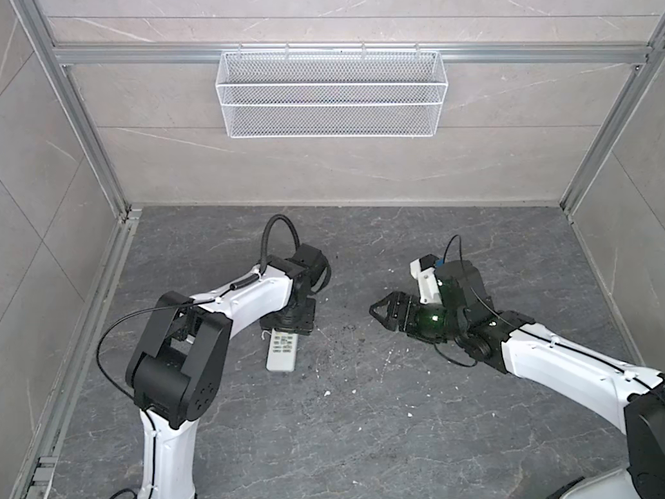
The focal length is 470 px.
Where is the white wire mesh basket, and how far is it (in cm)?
(264, 100), 89.6 cm
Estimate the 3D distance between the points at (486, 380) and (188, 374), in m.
0.638
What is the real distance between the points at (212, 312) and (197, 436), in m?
0.417
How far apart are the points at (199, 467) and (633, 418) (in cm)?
67.6
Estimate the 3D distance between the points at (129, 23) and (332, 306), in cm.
69.7
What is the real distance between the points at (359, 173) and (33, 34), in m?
0.740
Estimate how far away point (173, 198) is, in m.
1.250
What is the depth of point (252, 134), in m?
0.965
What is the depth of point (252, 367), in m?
0.948
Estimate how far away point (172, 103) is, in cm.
103.4
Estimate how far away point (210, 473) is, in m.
0.820
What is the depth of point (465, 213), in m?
1.224
